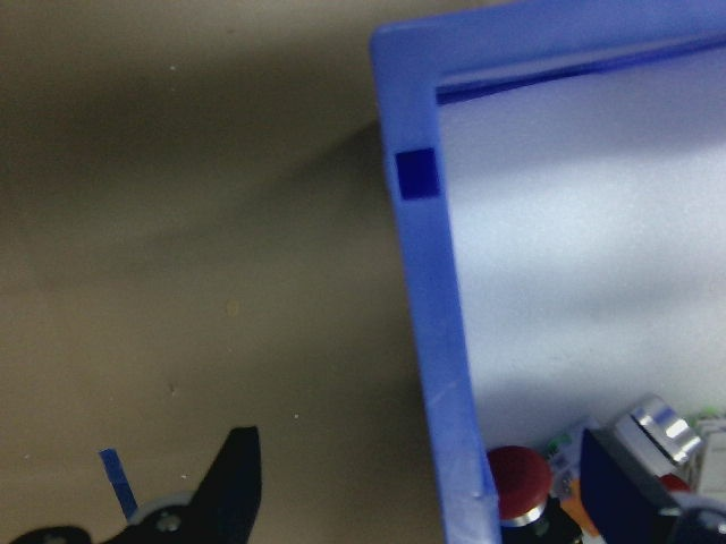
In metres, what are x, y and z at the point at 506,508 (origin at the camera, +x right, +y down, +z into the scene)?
(0.059, 0.101, 0.223)

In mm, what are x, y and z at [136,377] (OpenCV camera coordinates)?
(-123, 56, 279)

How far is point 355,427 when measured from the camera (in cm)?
28.0

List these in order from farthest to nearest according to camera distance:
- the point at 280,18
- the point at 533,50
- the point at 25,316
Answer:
the point at 25,316, the point at 280,18, the point at 533,50

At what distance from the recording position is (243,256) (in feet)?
0.85

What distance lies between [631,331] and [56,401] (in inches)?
11.70

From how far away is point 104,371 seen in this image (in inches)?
10.99

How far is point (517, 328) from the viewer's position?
24.0 centimetres

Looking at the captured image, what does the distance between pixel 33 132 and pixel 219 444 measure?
0.599 feet

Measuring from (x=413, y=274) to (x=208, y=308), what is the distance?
17.6cm

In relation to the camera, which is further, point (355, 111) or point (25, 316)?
point (25, 316)

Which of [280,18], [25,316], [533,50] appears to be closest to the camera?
[533,50]

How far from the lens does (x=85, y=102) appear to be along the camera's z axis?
0.24 m

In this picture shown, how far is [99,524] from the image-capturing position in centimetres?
30.7

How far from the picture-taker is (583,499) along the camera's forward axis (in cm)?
14.0

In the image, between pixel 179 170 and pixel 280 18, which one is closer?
pixel 280 18

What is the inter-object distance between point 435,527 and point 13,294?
0.848 feet

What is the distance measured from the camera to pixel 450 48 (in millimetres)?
103

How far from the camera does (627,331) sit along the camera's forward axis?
0.24 metres

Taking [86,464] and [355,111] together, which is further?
[86,464]

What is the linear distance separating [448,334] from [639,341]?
0.16 meters

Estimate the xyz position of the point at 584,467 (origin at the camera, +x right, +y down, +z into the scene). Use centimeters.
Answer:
(5.7, 5.1, 13.8)

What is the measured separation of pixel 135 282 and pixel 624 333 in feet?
0.78
